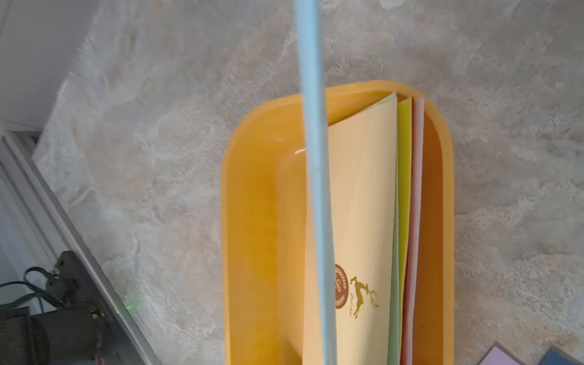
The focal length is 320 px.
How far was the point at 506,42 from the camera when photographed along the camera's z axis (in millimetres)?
232

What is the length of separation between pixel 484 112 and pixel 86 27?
21.76 inches

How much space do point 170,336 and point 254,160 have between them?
0.225 m

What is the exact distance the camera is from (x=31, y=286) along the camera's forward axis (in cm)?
44.2

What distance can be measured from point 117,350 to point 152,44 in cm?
34.1

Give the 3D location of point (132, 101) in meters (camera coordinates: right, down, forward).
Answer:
(-0.188, -0.086, 0.431)

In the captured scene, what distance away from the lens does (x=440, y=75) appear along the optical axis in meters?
0.252

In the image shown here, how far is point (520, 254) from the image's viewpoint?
0.688 ft

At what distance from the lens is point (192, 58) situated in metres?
0.386

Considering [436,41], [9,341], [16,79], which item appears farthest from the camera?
[16,79]

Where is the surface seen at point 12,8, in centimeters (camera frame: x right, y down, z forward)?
(-34.5, -19.7, 48.6)

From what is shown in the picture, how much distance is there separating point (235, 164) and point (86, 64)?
12.57 inches

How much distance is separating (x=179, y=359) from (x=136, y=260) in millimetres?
123

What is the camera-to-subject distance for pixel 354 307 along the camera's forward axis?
0.195 meters

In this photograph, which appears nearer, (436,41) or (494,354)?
(494,354)

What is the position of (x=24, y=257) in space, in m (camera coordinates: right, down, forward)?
(-0.393, 0.108, 0.518)

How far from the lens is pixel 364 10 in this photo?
290 mm

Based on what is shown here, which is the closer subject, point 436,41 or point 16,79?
point 436,41

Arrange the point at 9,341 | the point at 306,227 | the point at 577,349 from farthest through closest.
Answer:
the point at 9,341, the point at 306,227, the point at 577,349

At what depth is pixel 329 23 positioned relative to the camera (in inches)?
12.03

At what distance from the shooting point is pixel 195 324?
13.97 inches

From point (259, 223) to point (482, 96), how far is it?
0.207 meters

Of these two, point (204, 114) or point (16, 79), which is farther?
point (16, 79)
